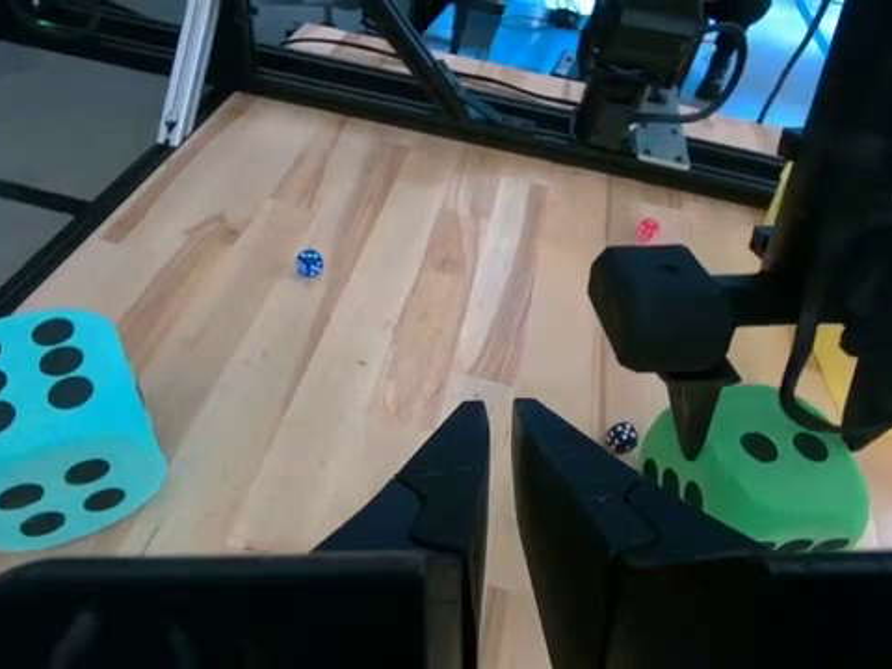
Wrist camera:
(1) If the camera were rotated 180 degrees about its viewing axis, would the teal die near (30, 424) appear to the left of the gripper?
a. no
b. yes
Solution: a.
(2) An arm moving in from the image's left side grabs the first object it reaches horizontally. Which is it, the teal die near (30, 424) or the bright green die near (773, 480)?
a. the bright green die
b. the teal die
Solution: b.
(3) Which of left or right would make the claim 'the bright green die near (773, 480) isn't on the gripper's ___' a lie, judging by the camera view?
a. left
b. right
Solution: b.
